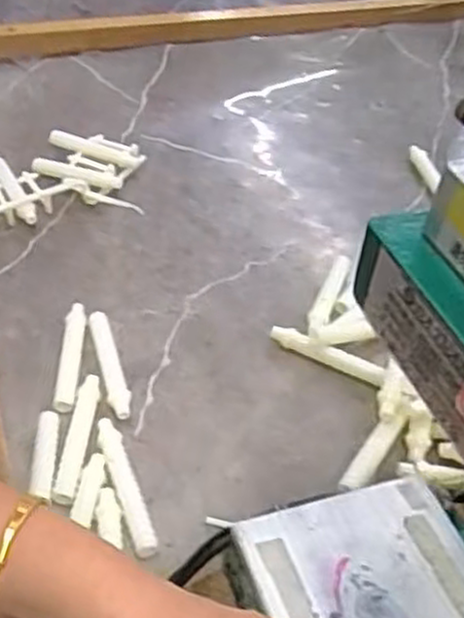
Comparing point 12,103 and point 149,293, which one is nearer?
point 149,293

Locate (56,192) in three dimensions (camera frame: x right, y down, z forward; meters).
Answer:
(-0.160, -0.106, 0.670)

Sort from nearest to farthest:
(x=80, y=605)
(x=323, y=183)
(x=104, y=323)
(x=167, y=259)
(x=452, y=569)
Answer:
(x=80, y=605) → (x=452, y=569) → (x=104, y=323) → (x=167, y=259) → (x=323, y=183)

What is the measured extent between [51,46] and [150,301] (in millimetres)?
389

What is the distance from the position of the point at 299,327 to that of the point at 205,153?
26.6 cm

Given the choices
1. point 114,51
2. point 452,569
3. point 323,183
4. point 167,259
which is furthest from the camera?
point 114,51

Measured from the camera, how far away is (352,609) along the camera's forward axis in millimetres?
407

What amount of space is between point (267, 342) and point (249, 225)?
14.2cm

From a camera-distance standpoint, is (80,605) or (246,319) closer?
(80,605)

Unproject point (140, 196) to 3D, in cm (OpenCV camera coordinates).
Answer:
(-8.5, -10.5, 68.9)

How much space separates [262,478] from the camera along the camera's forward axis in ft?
1.674

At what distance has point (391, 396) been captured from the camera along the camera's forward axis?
536mm

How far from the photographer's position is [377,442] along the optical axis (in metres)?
0.532

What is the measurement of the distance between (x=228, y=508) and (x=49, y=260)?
0.264 m

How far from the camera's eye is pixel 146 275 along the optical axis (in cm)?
63.2

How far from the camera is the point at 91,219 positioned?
26.61 inches

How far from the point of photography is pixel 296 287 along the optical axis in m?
0.645

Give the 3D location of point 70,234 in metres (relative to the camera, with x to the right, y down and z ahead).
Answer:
(-0.143, -0.066, 0.653)

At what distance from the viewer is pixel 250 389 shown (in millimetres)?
560

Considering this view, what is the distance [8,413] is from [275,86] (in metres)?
0.511

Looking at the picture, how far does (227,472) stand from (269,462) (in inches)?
1.34

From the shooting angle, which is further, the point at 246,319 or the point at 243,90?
the point at 243,90

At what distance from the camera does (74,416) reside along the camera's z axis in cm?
51.5
